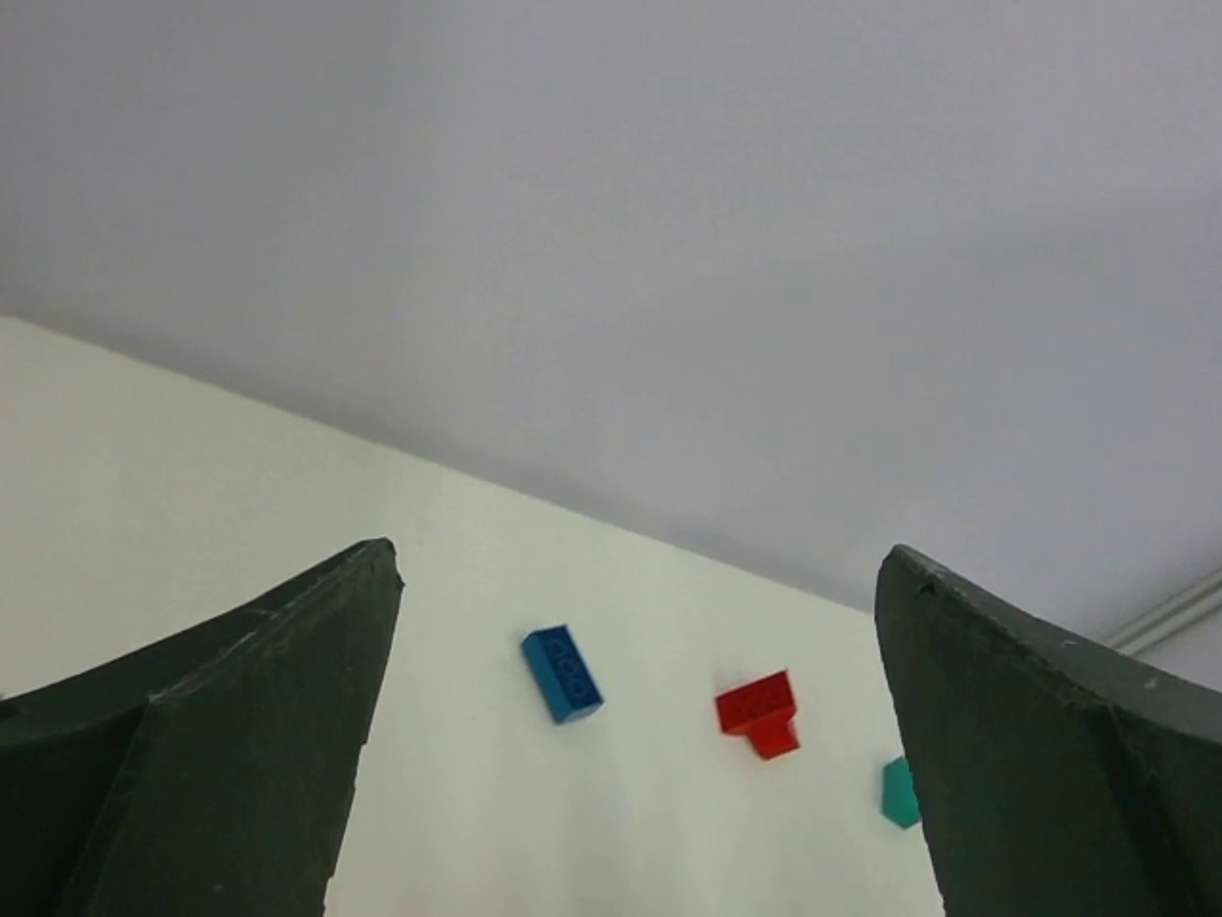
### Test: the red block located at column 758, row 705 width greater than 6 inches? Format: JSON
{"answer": false}

